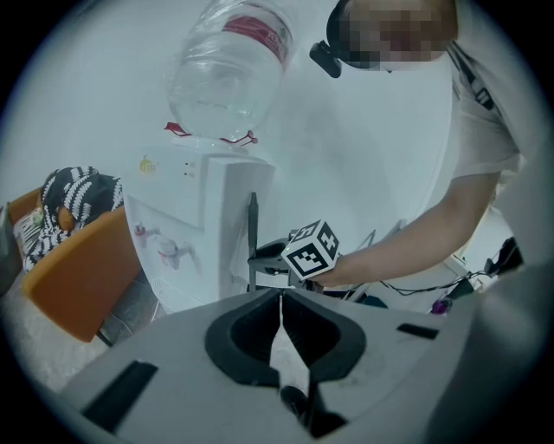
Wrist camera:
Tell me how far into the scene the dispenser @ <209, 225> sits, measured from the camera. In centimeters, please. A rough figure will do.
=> 17 centimetres.
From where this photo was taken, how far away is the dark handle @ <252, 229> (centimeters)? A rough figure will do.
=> 27 centimetres.
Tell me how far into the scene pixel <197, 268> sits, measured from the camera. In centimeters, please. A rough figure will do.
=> 25 centimetres.
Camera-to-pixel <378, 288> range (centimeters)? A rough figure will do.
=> 78 centimetres.
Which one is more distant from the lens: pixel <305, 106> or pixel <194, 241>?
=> Pixel <305, 106>.
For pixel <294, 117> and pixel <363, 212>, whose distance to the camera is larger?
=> Pixel <363, 212>.
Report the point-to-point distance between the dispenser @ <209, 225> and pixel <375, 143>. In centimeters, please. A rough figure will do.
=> 74 centimetres.
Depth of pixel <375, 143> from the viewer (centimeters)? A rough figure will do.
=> 48 centimetres.
